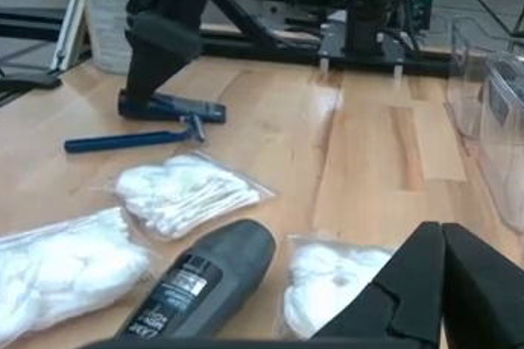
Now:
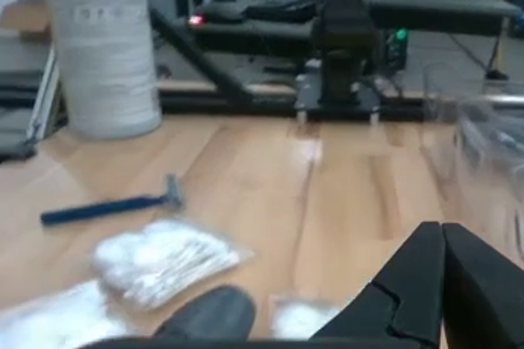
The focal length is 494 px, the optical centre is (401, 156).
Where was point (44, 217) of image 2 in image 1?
[68, 145]
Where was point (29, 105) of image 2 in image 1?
[54, 38]
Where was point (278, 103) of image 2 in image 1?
[302, 49]
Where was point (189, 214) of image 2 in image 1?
[210, 152]
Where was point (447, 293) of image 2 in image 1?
on the gripper
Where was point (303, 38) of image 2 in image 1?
out of view
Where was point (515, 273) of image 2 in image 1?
on the gripper
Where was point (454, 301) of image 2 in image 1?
on the gripper
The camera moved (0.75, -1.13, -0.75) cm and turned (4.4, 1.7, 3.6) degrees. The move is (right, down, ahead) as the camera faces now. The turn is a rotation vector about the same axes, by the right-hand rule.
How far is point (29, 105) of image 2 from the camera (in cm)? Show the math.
In image 1: (54, 38)
Lens distortion: small
Without the rotation = (54, 38) rotated by (-4.4, -1.7, -3.6) degrees = (31, 98)
Shift in y = 98 − 105 = -7 px, too small to triangulate
Estimated depth ≈ 68.7 cm
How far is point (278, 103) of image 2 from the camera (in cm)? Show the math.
In image 1: (302, 49)
Lens distortion: small
Without the rotation = (302, 49) rotated by (-4.4, -1.7, -3.6) degrees = (283, 94)
Shift in y = 94 − 103 = -9 px, too small to triangulate
Estimated depth ≈ 72.4 cm
